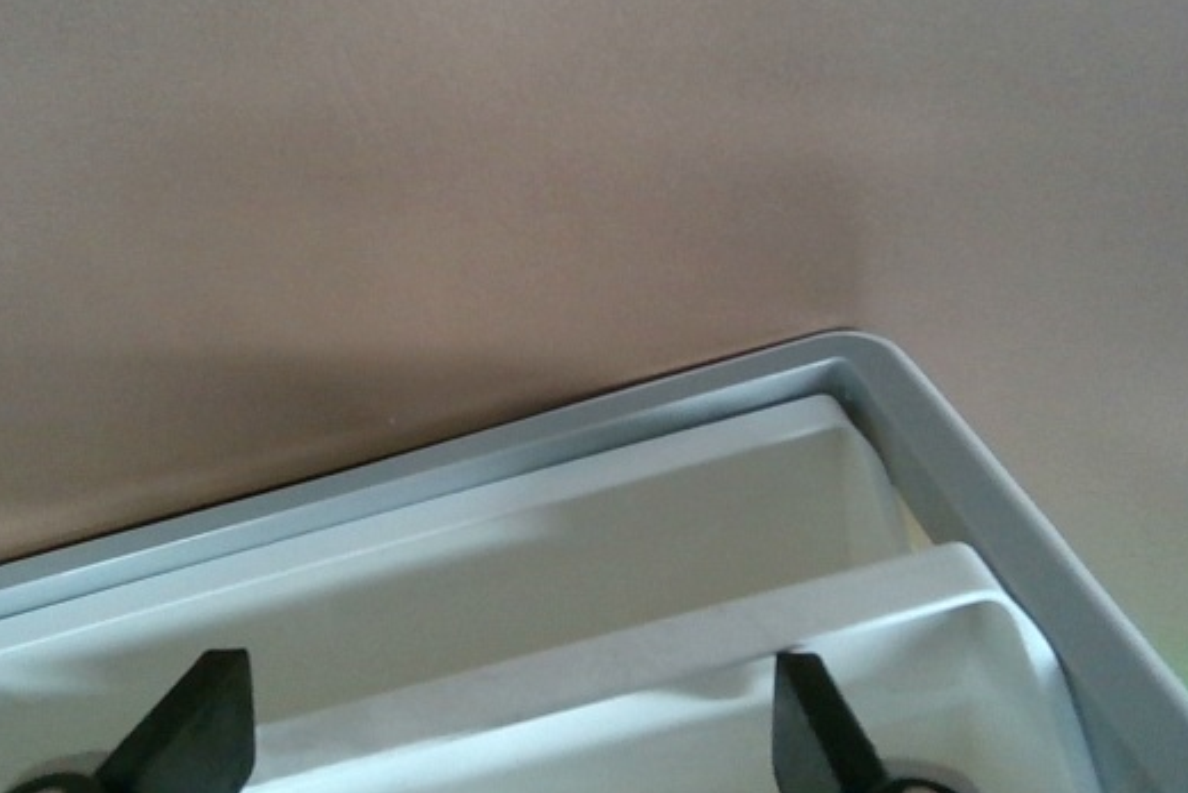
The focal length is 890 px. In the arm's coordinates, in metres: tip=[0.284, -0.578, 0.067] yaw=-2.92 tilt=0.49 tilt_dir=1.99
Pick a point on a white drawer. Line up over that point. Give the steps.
White drawer: pixel (586, 565)
Going straight down, the gripper lands at: (513, 701)
Offset right in the image ≈ 0.019 m
Offset up in the image ≈ -0.014 m, after correcting for the viewing angle (in raw pixels, the point is above the landing spot)
Image right, in the arm's axes = (cos(yaw), sin(yaw)) = (cos(-2.92), sin(-2.92)) = (-0.976, -0.220)
Image up, in the arm's axes = (-sin(yaw), cos(yaw)) = (0.220, -0.976)
Move = offset right · image right + offset up · image up = 0.019 · (-0.976, -0.220) + (-0.014) · (0.220, -0.976) = (-0.022, 0.009) m
Goal = tip + move = (0.284, -0.578) + (-0.022, 0.009) = (0.262, -0.569) m
Distance to move = √((-0.022)² + 0.009²) = 0.024 m
Lined up to begin with (within 0.02 m)? 0.024 ≥ 0.02, so no
